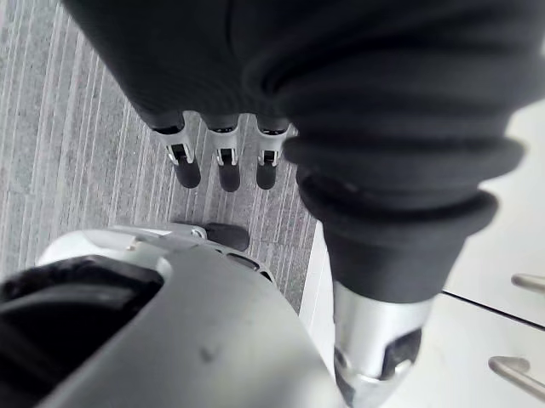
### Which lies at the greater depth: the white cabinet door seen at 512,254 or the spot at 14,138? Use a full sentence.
Of the two, the white cabinet door seen at 512,254 and the spot at 14,138, the farther is the spot at 14,138.

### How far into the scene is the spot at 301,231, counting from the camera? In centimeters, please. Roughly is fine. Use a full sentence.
From where the picture was taken, the spot at 301,231 is about 66 centimeters away.

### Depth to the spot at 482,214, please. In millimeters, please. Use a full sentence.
The camera sees the spot at 482,214 at a depth of 62 millimeters.

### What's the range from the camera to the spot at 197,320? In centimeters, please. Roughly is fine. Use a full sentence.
The spot at 197,320 has a depth from the camera of 7 centimeters.

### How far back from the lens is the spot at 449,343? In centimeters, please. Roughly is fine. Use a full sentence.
Relative to the camera, the spot at 449,343 sits at a depth of 24 centimeters.

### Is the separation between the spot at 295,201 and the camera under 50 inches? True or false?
True.

